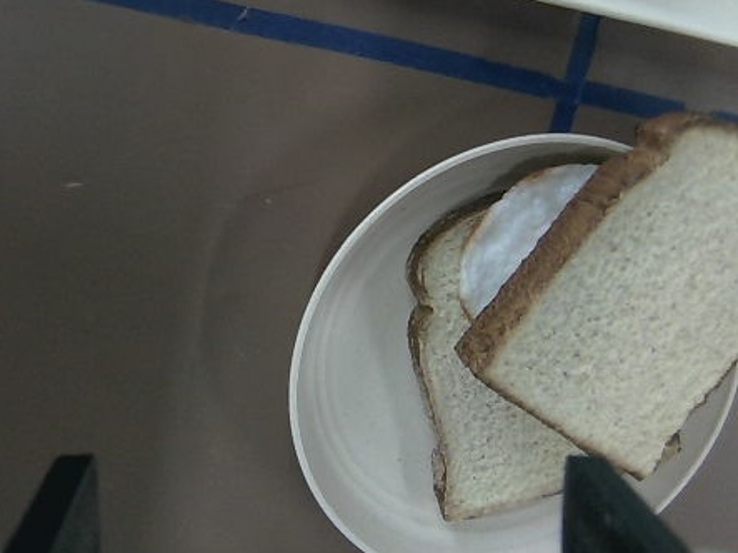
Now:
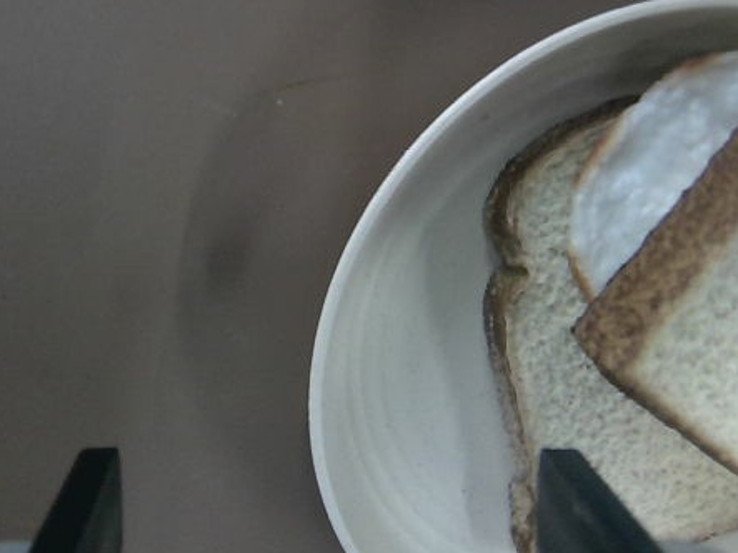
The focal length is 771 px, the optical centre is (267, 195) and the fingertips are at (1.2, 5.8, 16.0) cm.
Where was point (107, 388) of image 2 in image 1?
[152, 392]
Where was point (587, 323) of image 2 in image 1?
[463, 344]
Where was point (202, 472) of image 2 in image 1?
[217, 448]
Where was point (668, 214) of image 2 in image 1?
[513, 274]
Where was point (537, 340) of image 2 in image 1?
[441, 354]
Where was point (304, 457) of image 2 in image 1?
[287, 437]
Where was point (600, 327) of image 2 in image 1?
[470, 346]
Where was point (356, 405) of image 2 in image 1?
[322, 400]
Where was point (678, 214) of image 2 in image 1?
[518, 274]
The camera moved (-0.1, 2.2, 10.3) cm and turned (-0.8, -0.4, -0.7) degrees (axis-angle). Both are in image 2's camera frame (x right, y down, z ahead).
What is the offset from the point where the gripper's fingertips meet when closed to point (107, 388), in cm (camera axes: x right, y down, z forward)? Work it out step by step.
In image 1: (152, 392)
Lens distortion: small
Corrected for the turn = (152, 392) rotated by (0.8, 0.4, 0.7) degrees = (156, 379)
Disparity in x = 156 - 107 = 49 px
Pixels from centre = 156 - 267 = -111 px
Depth = (focal length * move right - pixels from centre * move ahead) / disparity = (771 * (-0.1) - (-111) * 10.3) / 49 = (-77.1 - (-1143.3)) / 49 = 1066.2 / 49 = 21.8 cm
Right of the camera = (x - centre x) * depth / focal length = (107 - 267) * 21.8 / 771 = -4.5 cm
Down from the camera = (y - centre y) * depth / focal length = (388 - 195) * 21.8 / 771 = 5.5 cm
Offset = (right, down, depth) - fingertips = (-4.5, 5.5, 21.8) - (1.2, 5.8, 16.0) = (-5.7, -0.3, 5.8) cm
Between the fingers? no
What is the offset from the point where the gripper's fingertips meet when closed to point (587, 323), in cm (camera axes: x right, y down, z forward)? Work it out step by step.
In image 1: (463, 344)
Lens distortion: small
Corrected for the turn = (463, 344) rotated by (0.8, 0.4, 0.7) degrees = (466, 336)
Disparity in x = 466 - 587 = -121 px
Pixels from centre = 466 - 267 = 199 px
Depth = (focal length * move right - pixels from centre * move ahead) / disparity = (771 * (-0.1) - 199 * 10.3) / (-121) = (-77.1 - 2049.7) / (-121) = -2126.8 / (-121) = 17.6 cm
Right of the camera = (x - centre x) * depth / focal length = (587 - 267) * 17.6 / 771 = 7.3 cm
Down from the camera = (y - centre y) * depth / focal length = (323 - 195) * 17.6 / 771 = 2.9 cm
Offset = (right, down, depth) - fingertips = (7.3, 2.9, 17.6) - (1.2, 5.8, 16.0) = (6.1, -2.9, 1.6) cm
Between the fingers? no
